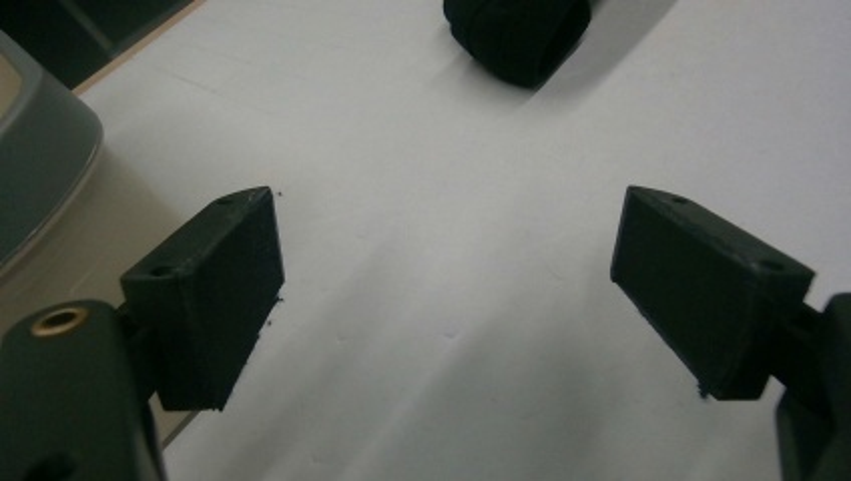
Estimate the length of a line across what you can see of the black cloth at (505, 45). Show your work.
Real size ≈ 5.0 cm
Opposite edges: (460, 45), (577, 45)
Size in pixels = 577 - 460 = 117 px
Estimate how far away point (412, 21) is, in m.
0.247
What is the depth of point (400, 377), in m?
0.128
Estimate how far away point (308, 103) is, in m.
0.231
